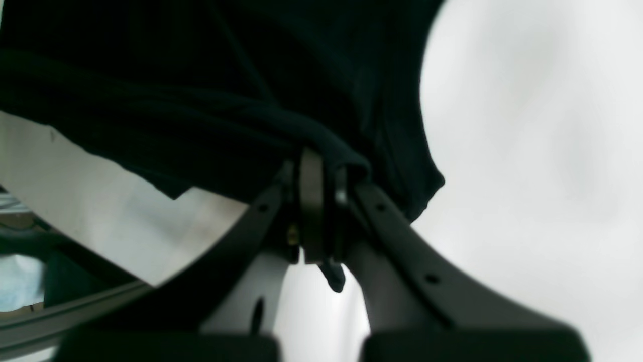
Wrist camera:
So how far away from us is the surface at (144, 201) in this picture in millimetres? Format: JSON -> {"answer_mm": 285}
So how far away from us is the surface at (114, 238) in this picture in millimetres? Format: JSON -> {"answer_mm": 291}
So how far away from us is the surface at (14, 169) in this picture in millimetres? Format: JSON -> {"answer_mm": 337}
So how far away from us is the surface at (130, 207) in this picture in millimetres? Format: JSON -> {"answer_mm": 289}
